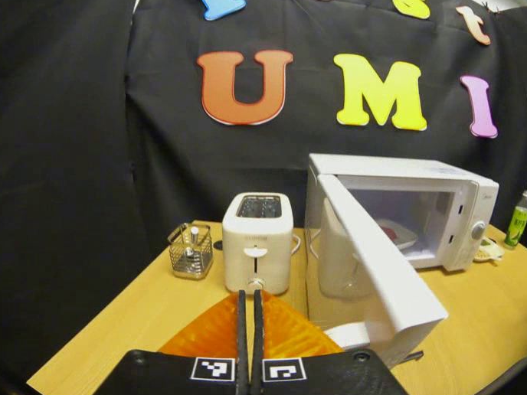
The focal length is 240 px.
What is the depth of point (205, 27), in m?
0.646
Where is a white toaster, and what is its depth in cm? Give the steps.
Location: (258, 240)
Endpoints: (223, 243), (291, 243)
Span in the image = 291 - 223 = 68 px
True span ~ 10.5 cm
Depth = focal length * true span / span in the image = 240 * 10.5 / 68 = 37.1 cm
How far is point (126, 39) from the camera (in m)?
0.603
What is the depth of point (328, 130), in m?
0.711
